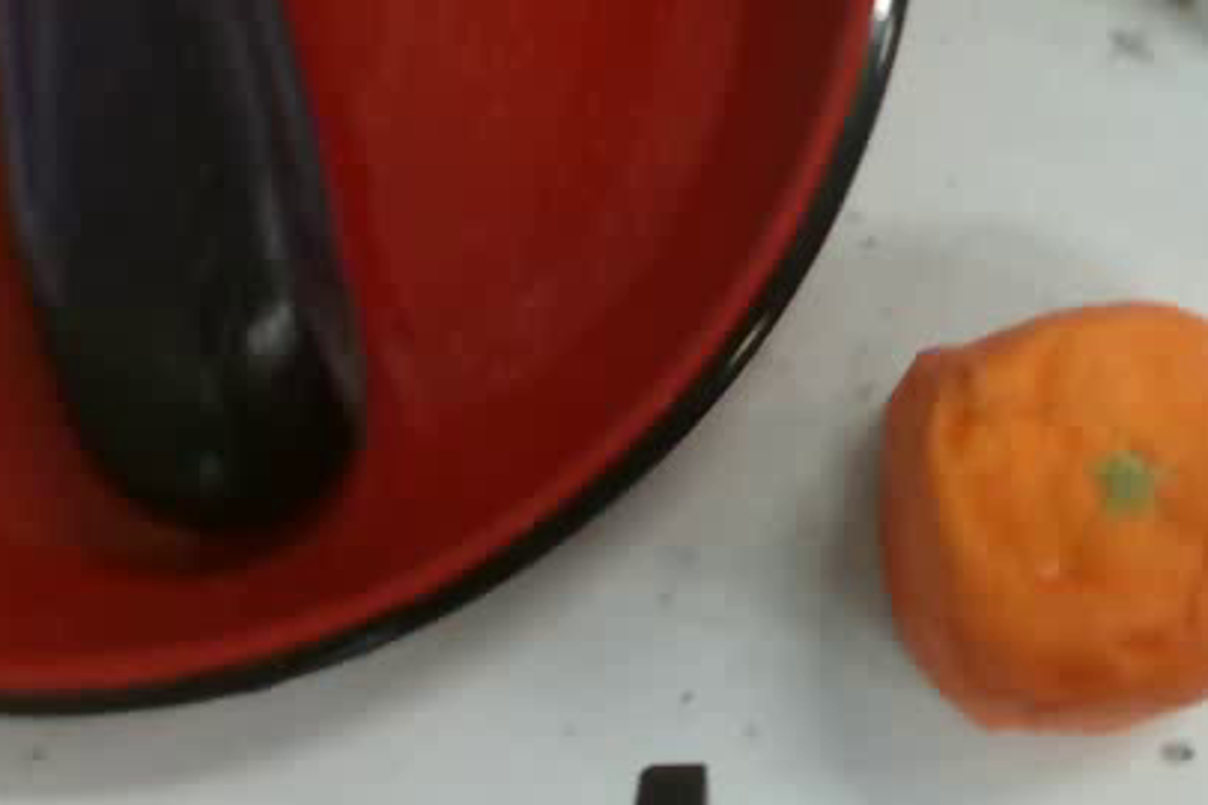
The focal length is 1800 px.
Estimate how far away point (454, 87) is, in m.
0.29
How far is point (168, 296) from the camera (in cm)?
25.2
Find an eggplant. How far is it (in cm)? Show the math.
Pixel: (171, 207)
Endpoints: (4, 175), (308, 114)
Apparent size = sqrt((308 - 4)**2 + (175 - 114)**2) = 310 px
Actual size ~ 4.3 cm
Distance from the camera = focal length * actual size / apparent size = 1800 * 4.3 / 310 = 25.0 cm
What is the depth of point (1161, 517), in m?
0.23
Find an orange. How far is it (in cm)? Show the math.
Pixel: (1084, 460)
Endpoints: (1057, 315), (1116, 726)
Apparent size = sqrt((1116 - 1057)**2 + (726 - 315)**2) = 415 px
Actual size ~ 5.4 cm
Distance from the camera = focal length * actual size / apparent size = 1800 * 5.4 / 415 = 23.4 cm
